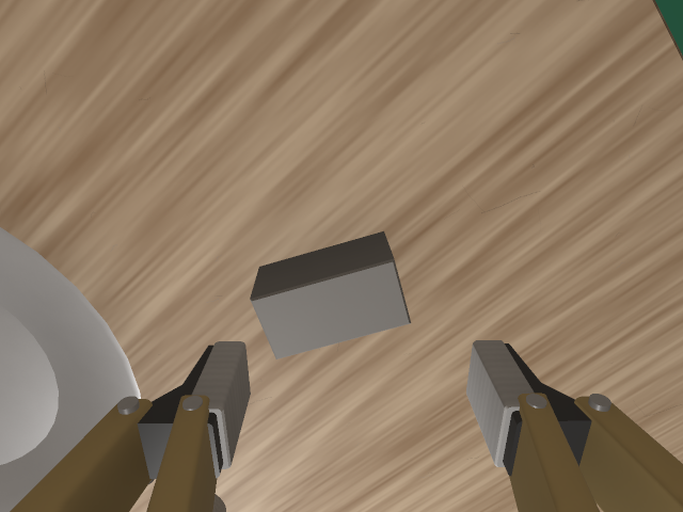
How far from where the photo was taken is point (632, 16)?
0.17 m

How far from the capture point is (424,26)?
167mm

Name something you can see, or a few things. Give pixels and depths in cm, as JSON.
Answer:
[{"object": "block", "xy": [330, 296], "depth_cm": 17.7}]

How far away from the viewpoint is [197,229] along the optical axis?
197mm

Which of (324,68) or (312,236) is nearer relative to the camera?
(324,68)

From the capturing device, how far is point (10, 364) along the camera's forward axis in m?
0.22

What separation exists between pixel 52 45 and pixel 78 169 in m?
0.05

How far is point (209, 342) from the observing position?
22.2cm

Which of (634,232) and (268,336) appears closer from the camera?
(268,336)

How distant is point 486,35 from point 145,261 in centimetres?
17.3

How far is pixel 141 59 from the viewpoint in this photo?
0.17 metres

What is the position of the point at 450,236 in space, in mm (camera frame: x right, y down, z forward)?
(51, -9, 203)

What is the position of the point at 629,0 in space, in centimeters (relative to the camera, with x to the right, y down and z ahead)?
(10.9, -9.7, 16.7)

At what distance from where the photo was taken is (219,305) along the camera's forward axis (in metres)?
0.21

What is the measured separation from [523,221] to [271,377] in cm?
14.8

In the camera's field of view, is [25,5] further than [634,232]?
No

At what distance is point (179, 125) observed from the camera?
0.584ft

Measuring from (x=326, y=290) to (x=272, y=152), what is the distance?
0.06 meters
